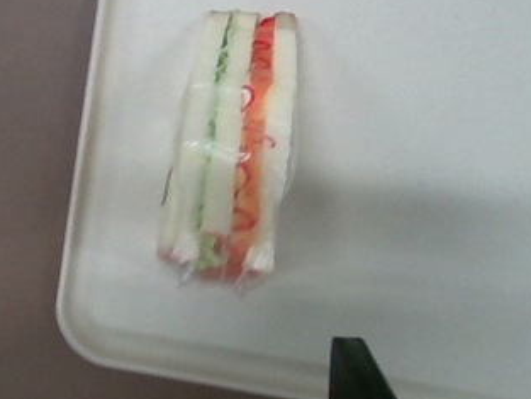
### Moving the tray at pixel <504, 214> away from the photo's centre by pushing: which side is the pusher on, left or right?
left

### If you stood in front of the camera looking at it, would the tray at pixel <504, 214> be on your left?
yes

